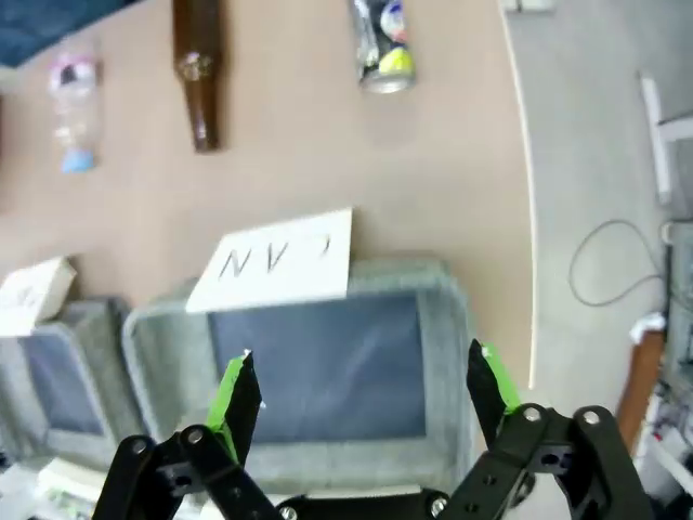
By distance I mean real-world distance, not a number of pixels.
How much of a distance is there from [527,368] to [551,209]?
0.96m

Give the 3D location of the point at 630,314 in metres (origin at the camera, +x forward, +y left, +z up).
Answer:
(1.106, -1.008, -0.148)

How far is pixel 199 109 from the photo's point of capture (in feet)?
1.16

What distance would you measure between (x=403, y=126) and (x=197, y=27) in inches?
9.30

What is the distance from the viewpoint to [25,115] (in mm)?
447

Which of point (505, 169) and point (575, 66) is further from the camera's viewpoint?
point (575, 66)

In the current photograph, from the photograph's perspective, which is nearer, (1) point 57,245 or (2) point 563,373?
(1) point 57,245

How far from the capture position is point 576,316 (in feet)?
3.77

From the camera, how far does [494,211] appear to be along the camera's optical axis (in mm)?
334

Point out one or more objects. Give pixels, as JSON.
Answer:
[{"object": "CAN sign", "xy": [276, 260]}]

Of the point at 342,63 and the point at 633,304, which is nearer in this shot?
the point at 342,63

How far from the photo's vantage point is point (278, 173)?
1.233 ft

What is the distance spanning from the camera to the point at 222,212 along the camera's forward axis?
0.39m

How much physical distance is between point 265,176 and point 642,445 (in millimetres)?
1798

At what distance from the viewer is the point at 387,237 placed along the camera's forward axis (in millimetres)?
359

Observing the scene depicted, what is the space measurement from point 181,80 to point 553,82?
118.6 cm

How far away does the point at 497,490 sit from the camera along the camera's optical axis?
70 mm

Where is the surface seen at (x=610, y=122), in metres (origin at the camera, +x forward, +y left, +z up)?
(1.026, -0.894, 0.494)
